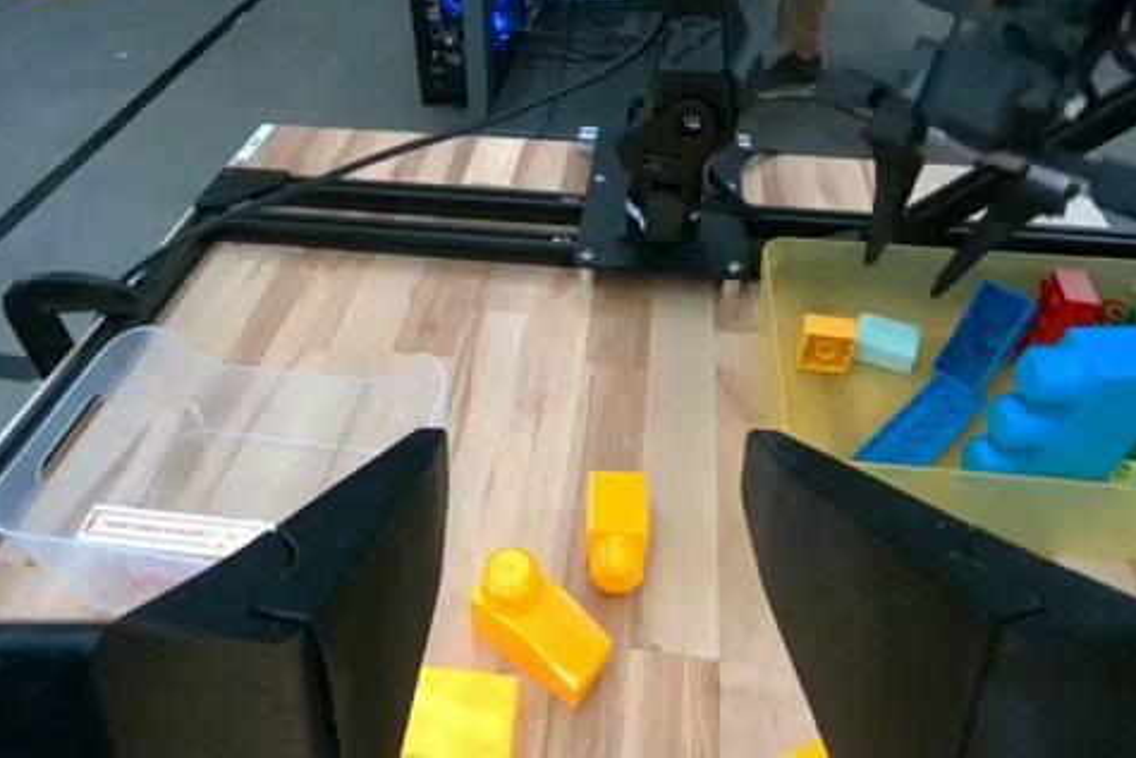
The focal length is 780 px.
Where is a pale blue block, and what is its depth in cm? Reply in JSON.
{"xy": [888, 338], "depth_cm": 50.7}
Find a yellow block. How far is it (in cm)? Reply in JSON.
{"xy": [532, 622], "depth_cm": 35.0}
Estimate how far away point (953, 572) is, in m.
0.065
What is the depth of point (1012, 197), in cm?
39.5
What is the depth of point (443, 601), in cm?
39.8
